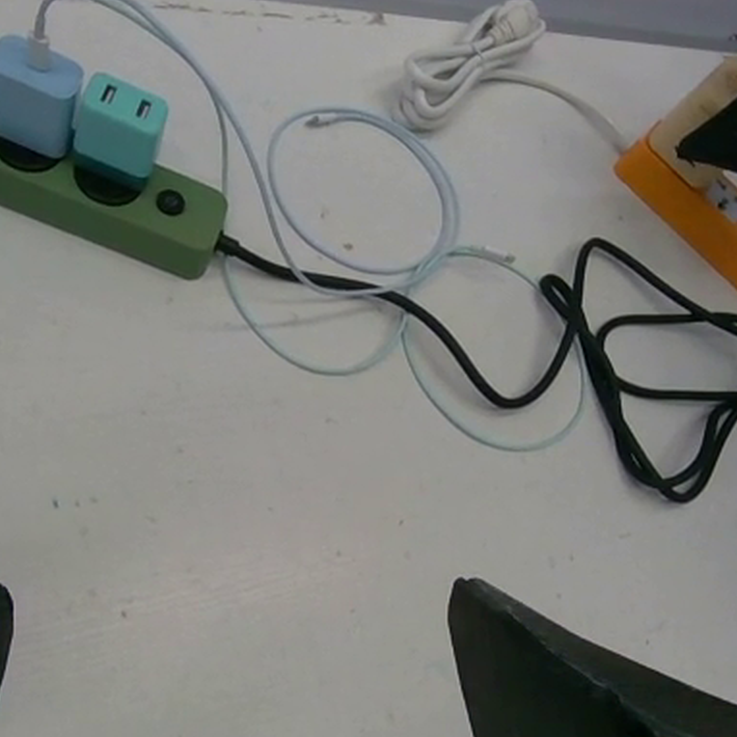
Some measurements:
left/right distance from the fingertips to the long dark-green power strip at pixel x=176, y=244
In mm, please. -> 42 mm left.
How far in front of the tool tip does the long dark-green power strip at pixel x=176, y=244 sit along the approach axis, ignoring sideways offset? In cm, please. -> Approx. 28.1 cm.
